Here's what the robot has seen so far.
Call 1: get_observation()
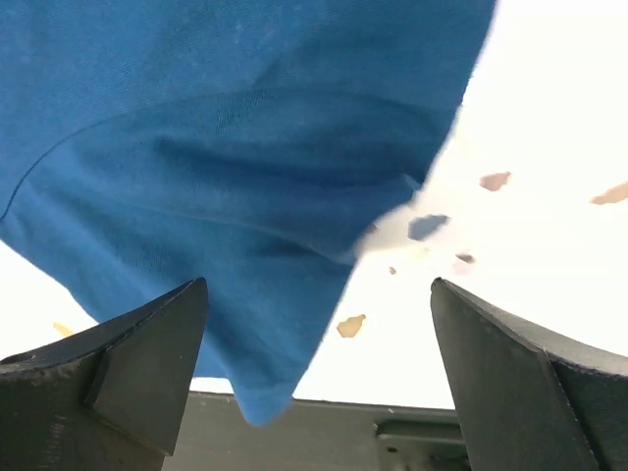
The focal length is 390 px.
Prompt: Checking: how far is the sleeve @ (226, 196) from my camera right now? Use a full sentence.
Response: The camera sees the sleeve @ (226, 196) at a depth of 5.7 inches.

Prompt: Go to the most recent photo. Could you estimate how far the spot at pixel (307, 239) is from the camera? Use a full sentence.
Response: The distance from the camera to the spot at pixel (307, 239) is 6.0 inches.

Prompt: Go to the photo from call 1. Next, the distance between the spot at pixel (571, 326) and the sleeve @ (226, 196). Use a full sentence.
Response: From the spot at pixel (571, 326) to the sleeve @ (226, 196) it is 6.0 inches.

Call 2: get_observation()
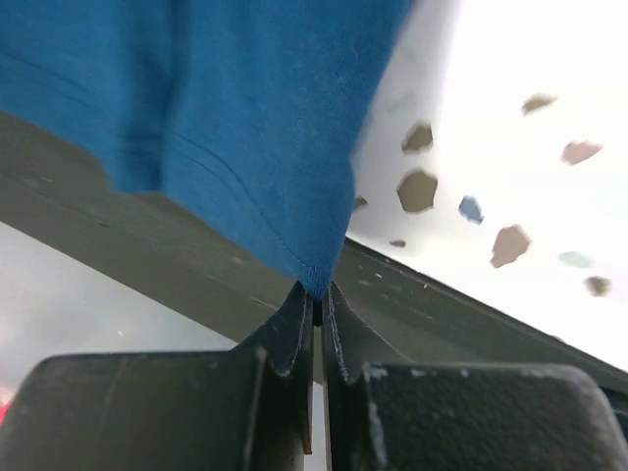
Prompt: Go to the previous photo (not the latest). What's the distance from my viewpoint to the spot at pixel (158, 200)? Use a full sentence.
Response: The photo places the spot at pixel (158, 200) at a depth of 6.0 inches.

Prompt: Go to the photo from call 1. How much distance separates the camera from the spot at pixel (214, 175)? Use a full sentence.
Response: From the look of it, the spot at pixel (214, 175) is 5.6 inches from the camera.

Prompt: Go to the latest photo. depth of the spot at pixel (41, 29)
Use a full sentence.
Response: The camera depth at the spot at pixel (41, 29) is 5.6 inches.

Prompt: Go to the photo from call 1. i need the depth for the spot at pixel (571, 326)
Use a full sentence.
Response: The estimated depth of the spot at pixel (571, 326) from the camera is 6.3 inches.

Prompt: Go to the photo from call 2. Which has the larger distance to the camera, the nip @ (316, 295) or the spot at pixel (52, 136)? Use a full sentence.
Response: From the camera's viewpoint, the farther of the nip @ (316, 295) and the spot at pixel (52, 136) is the spot at pixel (52, 136).

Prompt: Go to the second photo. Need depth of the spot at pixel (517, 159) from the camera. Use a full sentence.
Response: The spot at pixel (517, 159) appears at a camera distance of 4.9 inches.

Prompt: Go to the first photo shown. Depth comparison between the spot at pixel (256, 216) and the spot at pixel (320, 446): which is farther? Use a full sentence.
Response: In terms of distance to the camera, between the spot at pixel (256, 216) and the spot at pixel (320, 446) the larger belongs to the spot at pixel (320, 446).

